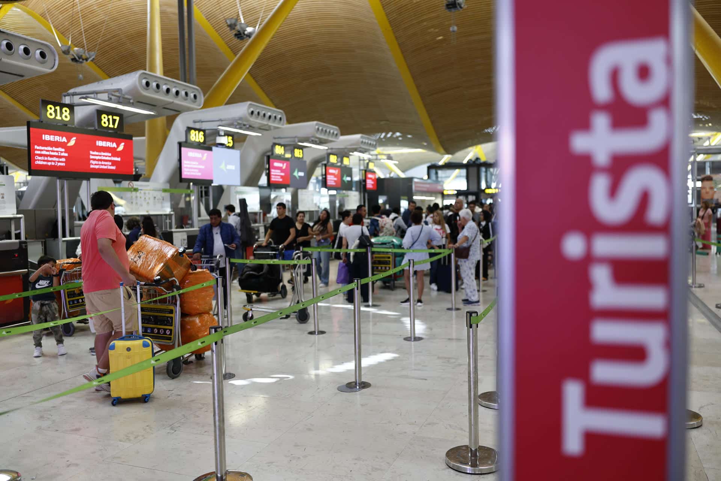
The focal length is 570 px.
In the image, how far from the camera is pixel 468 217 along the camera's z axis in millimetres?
9586

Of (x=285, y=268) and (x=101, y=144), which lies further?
(x=285, y=268)

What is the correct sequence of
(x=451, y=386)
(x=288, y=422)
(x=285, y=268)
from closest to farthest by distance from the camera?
(x=288, y=422), (x=451, y=386), (x=285, y=268)

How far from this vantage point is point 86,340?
7359 mm

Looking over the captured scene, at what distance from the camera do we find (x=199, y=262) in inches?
342

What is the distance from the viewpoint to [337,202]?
2309 cm

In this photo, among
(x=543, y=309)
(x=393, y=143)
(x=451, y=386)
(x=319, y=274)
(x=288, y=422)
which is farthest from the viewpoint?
(x=393, y=143)

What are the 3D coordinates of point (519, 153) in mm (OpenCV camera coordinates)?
(265, -145, 947)

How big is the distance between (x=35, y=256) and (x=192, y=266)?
177 inches

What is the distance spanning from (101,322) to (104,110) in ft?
20.8

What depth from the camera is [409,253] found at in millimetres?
9453

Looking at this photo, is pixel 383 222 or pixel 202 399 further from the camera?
pixel 383 222

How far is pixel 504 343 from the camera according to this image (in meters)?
0.98

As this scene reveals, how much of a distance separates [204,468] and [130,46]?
26.4 m

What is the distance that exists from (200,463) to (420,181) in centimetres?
2951

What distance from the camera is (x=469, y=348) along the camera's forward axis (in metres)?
3.68

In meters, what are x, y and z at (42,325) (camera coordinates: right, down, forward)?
(-2.36, 0.63, 4.21)

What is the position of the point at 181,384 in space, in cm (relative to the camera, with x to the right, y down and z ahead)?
(-169, 136, 535)

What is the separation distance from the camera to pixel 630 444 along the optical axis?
92cm

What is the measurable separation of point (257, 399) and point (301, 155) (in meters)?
13.9

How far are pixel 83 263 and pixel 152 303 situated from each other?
921 mm

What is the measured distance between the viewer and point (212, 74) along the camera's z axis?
93.8 feet

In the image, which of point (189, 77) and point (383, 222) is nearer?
point (383, 222)
